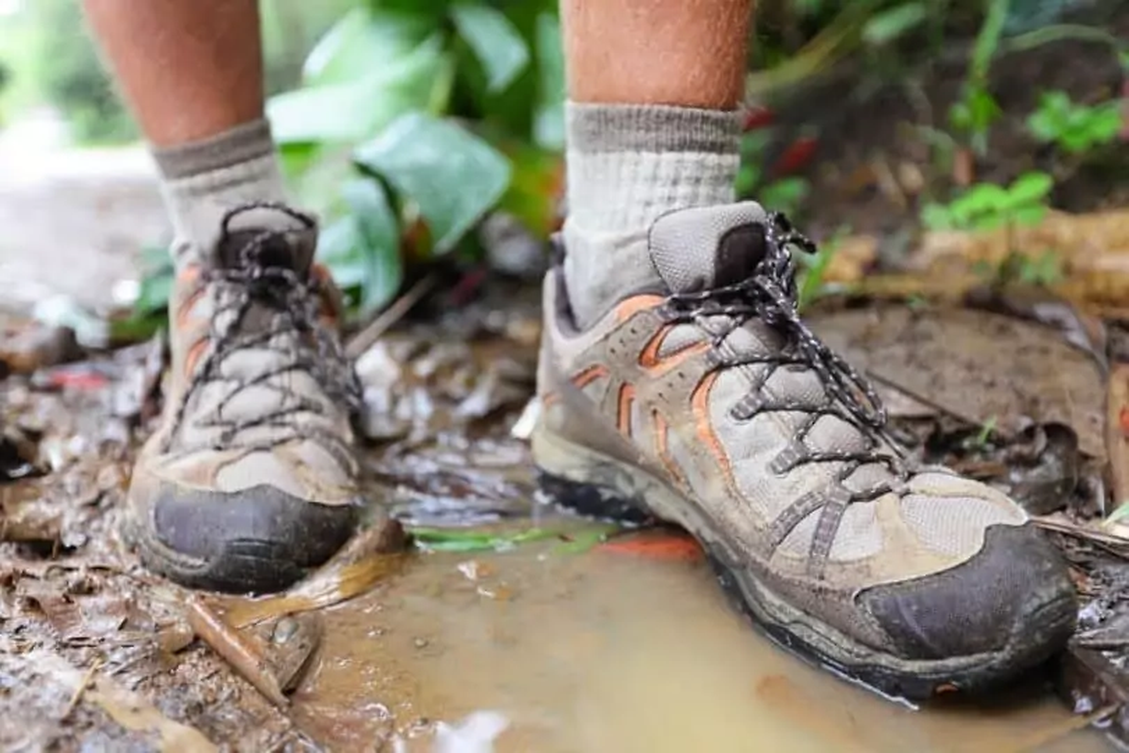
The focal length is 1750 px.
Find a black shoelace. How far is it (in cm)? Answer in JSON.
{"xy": [795, 352], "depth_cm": 83.2}
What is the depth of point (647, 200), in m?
0.871
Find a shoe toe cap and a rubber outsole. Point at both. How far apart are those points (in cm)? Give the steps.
Shoe toe cap: pixel (983, 603), depth ≈ 72.0 cm
Rubber outsole: pixel (810, 636), depth ≈ 77.1 cm
Difference in the image plane ≈ 6.7 cm
Depth difference = 77.1 - 72.0 = 5.1 cm
Distance = √(difference in the image plane² + depth difference²) = √(6.7² + 5.1²) = 8.4 cm
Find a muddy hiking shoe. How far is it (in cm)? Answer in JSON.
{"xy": [788, 470], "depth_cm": 79.4}
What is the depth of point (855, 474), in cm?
78.7
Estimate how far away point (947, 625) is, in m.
0.724
